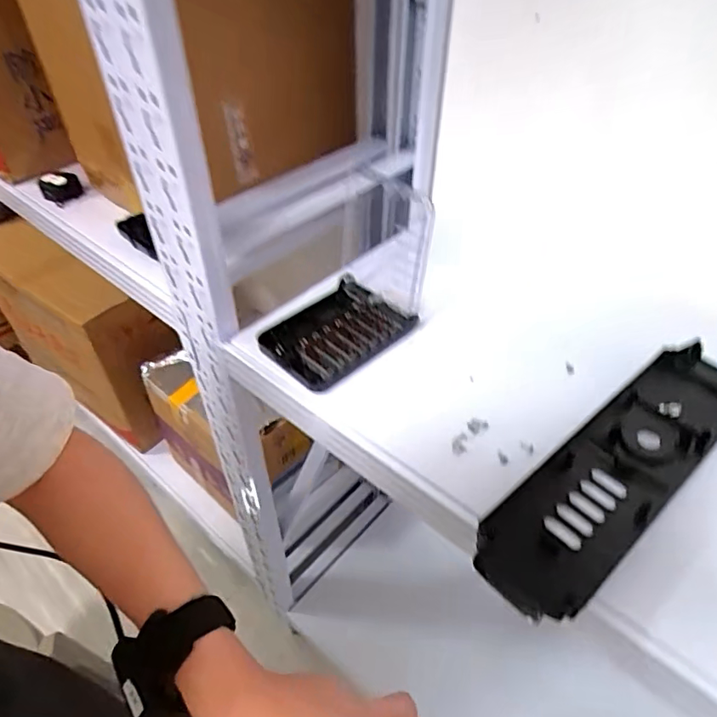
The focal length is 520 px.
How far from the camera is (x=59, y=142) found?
88.2cm

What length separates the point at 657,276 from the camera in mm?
593

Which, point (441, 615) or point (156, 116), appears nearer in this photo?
point (156, 116)

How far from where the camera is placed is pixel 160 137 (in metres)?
0.452

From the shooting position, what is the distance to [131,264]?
2.319 ft

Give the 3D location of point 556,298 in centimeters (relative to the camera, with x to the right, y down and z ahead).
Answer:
(24.4, -7.4, 64.6)

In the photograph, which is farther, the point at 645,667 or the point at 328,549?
the point at 328,549

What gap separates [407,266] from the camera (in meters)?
0.573

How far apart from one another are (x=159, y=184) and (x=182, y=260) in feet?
0.268

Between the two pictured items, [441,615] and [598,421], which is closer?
[598,421]

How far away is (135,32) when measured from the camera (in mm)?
396

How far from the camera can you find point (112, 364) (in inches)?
49.58

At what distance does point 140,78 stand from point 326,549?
1036 millimetres

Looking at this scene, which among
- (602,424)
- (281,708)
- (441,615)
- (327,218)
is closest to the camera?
(281,708)

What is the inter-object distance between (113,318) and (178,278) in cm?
73.1

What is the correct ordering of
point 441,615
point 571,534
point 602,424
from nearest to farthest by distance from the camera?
point 571,534 < point 602,424 < point 441,615

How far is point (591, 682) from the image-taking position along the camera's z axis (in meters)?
0.936

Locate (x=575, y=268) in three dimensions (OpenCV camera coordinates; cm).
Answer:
(26.0, -10.8, 62.9)

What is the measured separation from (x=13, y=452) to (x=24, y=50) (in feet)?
2.415

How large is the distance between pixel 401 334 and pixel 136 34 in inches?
14.34

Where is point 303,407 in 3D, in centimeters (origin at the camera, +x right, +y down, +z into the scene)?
(-5.7, 5.1, 53.7)

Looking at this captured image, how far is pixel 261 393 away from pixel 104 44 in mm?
352

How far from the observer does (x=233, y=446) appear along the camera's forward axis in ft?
2.552
